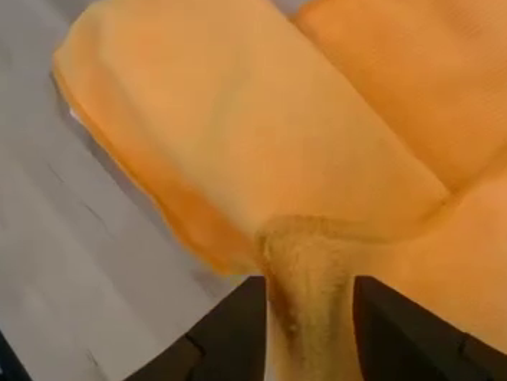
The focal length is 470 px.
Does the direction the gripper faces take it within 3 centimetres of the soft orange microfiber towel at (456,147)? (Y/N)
N
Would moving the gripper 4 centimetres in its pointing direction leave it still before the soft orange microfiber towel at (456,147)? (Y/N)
Y
